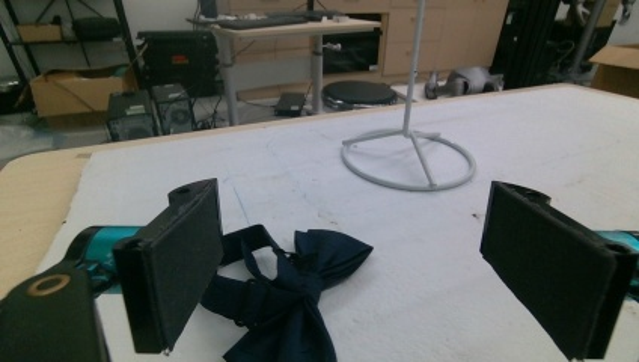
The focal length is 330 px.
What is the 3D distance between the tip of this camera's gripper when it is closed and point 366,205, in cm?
16.3

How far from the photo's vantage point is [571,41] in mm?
3053

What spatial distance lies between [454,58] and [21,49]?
3.51m

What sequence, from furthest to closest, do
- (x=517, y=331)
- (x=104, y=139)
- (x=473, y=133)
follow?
(x=104, y=139), (x=473, y=133), (x=517, y=331)

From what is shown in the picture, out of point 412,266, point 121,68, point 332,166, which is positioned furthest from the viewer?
point 121,68

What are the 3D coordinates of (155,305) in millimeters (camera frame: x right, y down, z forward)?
(-33, 25, 65)

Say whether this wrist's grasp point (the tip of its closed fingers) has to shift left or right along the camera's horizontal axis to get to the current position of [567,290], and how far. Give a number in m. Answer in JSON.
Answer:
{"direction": "right", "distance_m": 0.042}

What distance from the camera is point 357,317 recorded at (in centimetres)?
18.1

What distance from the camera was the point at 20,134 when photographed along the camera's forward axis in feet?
6.33

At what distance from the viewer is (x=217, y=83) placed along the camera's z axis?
2.63 metres

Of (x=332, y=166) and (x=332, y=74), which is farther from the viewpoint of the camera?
(x=332, y=74)

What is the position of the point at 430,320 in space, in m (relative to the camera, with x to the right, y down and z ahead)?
(0.061, 0.077, 0.180)

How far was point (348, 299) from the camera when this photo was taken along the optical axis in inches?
7.53

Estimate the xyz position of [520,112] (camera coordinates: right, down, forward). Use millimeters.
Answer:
(298, -102, 483)

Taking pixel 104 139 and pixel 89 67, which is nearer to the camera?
pixel 104 139

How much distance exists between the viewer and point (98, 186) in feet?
0.97

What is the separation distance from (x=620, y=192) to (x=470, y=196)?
142mm

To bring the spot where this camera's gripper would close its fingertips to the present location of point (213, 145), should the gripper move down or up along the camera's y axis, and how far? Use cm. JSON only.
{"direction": "up", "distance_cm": 4.8}

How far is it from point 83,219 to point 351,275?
21.3 centimetres

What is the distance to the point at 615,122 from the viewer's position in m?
0.45

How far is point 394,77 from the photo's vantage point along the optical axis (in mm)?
2994

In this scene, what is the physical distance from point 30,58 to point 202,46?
1169 mm

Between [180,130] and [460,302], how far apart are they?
1.59m

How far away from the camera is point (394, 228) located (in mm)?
248

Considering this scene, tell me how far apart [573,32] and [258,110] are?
9.971 ft

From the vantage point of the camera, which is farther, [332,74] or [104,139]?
[332,74]

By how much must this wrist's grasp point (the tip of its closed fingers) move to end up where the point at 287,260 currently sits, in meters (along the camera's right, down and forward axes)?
(-0.028, 0.036, 0.068)
